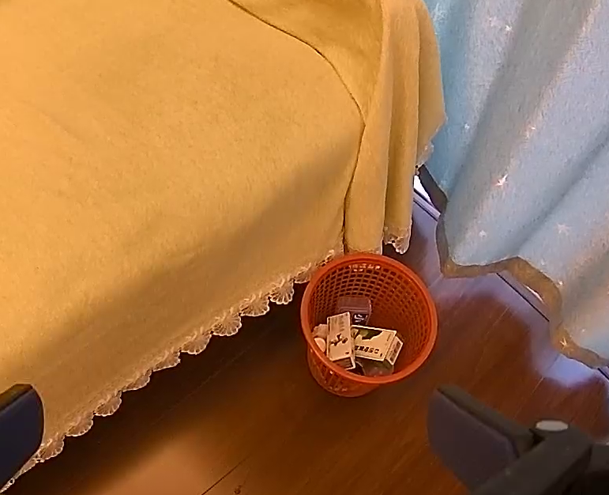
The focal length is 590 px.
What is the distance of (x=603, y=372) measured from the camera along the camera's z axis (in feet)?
3.651

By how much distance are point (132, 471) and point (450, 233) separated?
2.354 feet

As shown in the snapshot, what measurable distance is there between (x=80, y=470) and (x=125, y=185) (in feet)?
1.706

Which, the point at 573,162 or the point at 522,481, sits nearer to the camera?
the point at 522,481

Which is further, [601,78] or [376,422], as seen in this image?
[376,422]

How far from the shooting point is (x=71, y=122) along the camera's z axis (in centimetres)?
72.5

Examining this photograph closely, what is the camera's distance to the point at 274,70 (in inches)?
32.15

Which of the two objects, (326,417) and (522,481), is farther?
(326,417)

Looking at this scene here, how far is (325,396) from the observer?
1.014 meters

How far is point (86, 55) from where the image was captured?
0.789 m

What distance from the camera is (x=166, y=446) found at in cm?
93.7

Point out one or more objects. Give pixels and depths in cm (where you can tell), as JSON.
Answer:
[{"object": "brown wooden floor", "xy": [252, 474], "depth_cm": 94.0}, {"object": "small orange mesh basket", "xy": [368, 323]}]

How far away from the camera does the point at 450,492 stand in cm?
96.7

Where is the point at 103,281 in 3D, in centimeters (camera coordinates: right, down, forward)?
(-22.4, 3.7, 63.4)

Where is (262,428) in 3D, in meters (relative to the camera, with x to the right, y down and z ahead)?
(-0.068, 0.306, 0.975)

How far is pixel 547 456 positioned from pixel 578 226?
92.0 cm

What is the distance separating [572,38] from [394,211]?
404 mm

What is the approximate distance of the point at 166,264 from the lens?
67.7 cm
